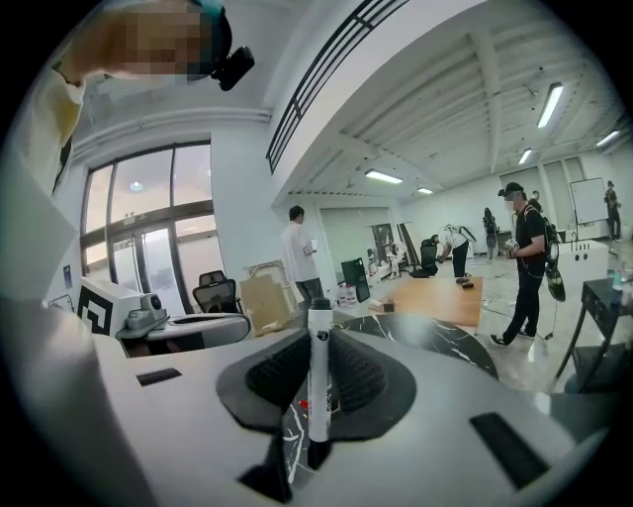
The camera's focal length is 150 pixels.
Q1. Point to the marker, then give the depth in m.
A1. x=318, y=376, 0.08 m

